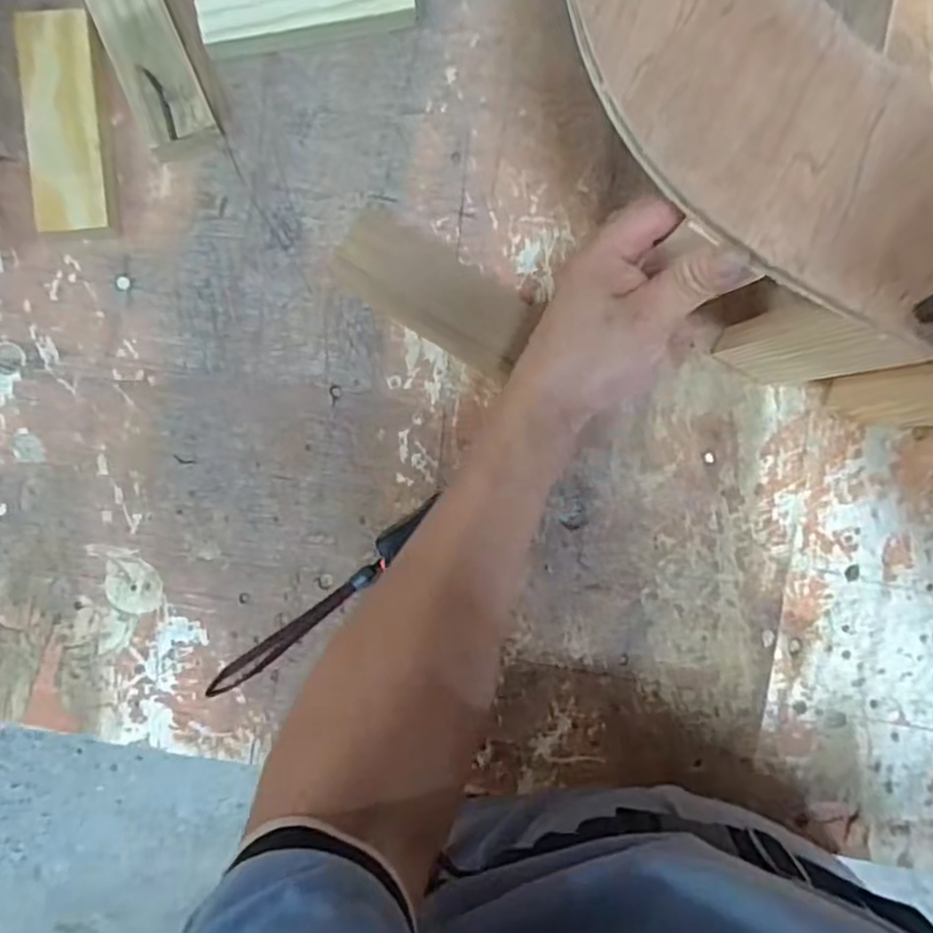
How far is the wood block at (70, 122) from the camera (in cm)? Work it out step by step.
Opposite edges: (55, 9), (79, 233)
Physical span ≈ 13.4 cm
Span in pixels = √((79 - 55)² + (233 - 9)²) = 225 px
Focal length ≈ 680 px
Depth = focal length × physical span / span in pixels = 680 × 13.4 / 225 = 40.5 cm
